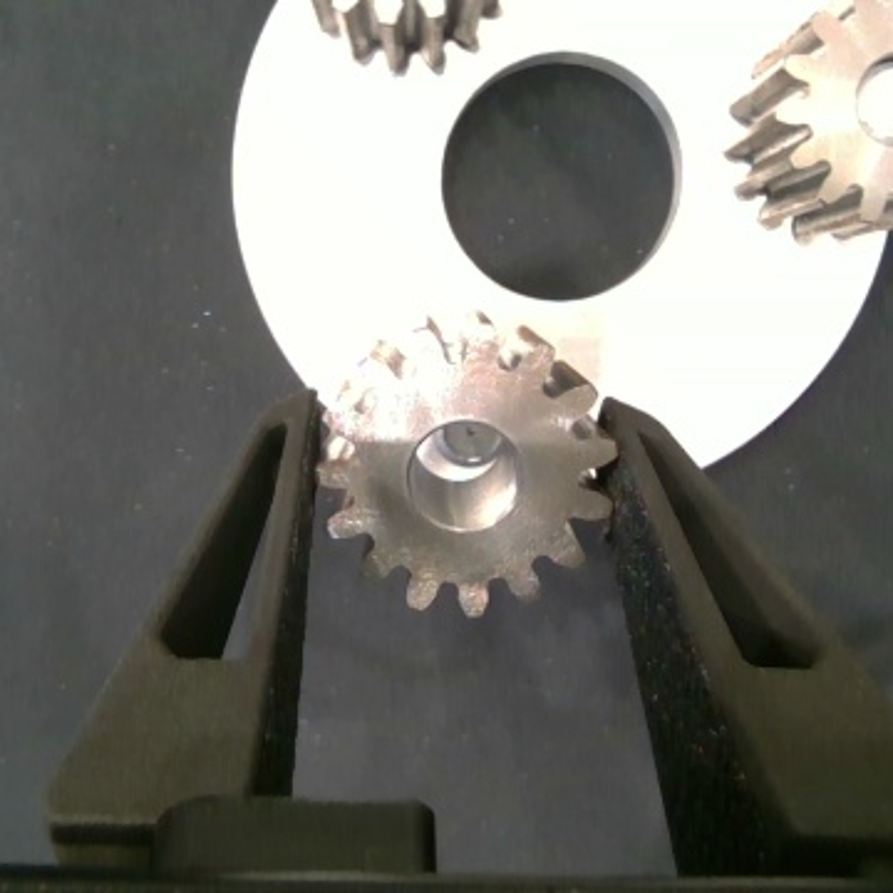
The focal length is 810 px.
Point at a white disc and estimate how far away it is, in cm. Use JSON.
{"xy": [705, 343], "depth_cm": 17.0}
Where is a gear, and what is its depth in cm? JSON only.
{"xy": [470, 445], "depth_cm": 11.8}
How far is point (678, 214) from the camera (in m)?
0.17
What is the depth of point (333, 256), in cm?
16.8
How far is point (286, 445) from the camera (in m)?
0.11
